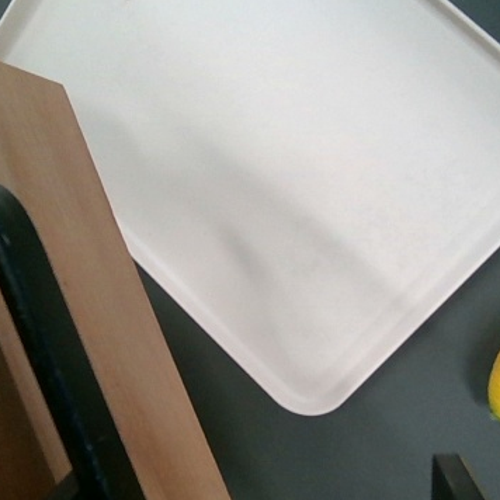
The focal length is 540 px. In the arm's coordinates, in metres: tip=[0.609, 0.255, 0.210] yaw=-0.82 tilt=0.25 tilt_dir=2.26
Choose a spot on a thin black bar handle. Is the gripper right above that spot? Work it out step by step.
Thin black bar handle: pixel (3, 225)
Spot straight below the gripper: (371, 318)
Gap right in the image: about -0.048 m
Gap up in the image: about 0.070 m
Image right, in the arm's axes = (cos(yaw), sin(yaw)) = (cos(-0.82), sin(-0.82)) = (0.682, -0.731)
Image up, in the arm's axes = (-sin(yaw), cos(yaw)) = (0.731, 0.682)
Move = gap right * image right + gap up * image up = -0.048 * (0.682, -0.731) + 0.070 * (0.731, 0.682) = (0.018, 0.083) m
New position = tip + move = (0.609, 0.255) + (0.018, 0.083) = (0.627, 0.338) m
Distance to move = sqrt(0.018^2 + 0.083^2) = 0.085 m
Lined up (within 0.02 m)? 0.085 >= 0.02, so no
